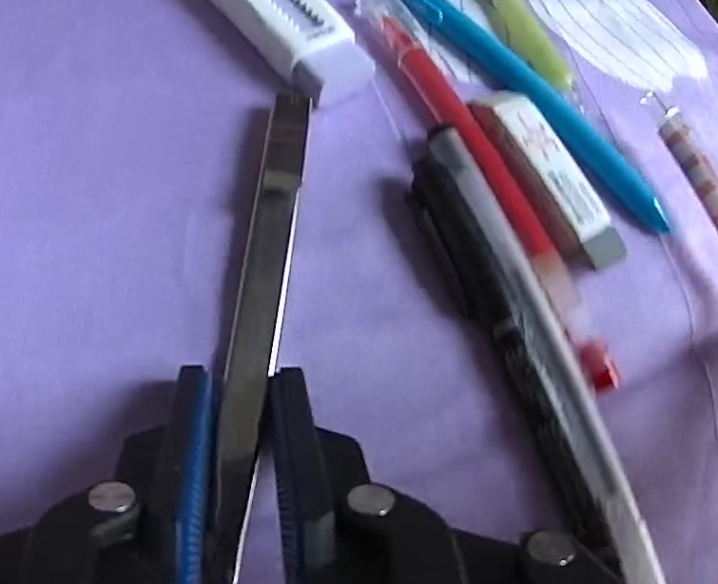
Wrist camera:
pixel (331, 250) distance from lens - 0.145 metres
pixel (64, 372) distance from lens - 0.120 metres
pixel (172, 436) distance from lens - 0.095 metres
pixel (667, 271) distance from lens - 0.166 metres
